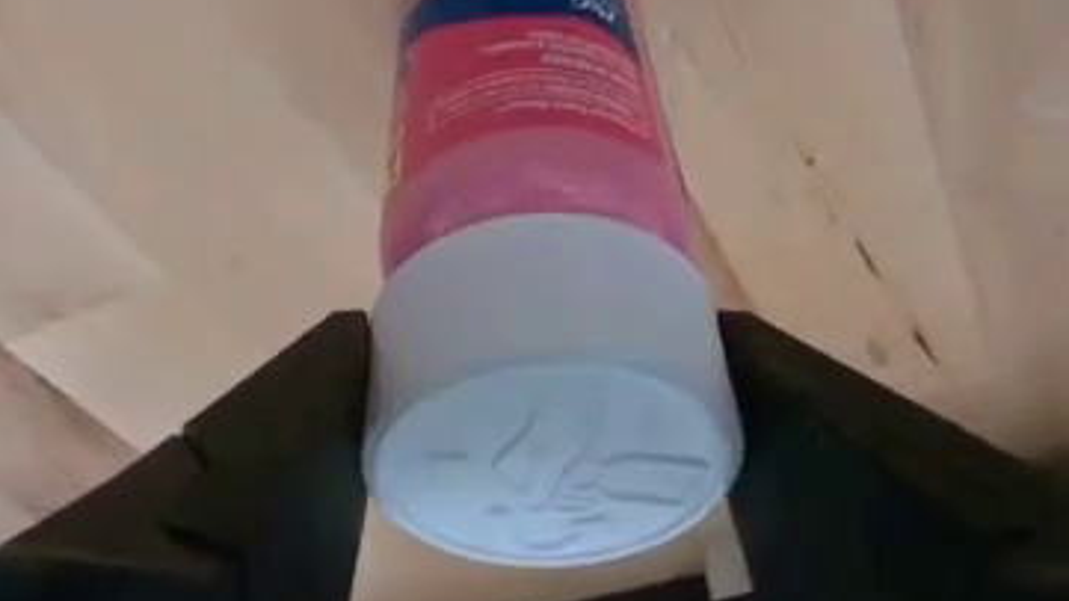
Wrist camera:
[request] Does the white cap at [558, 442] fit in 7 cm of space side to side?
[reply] yes
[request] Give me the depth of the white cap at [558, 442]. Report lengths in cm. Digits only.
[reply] 8.7
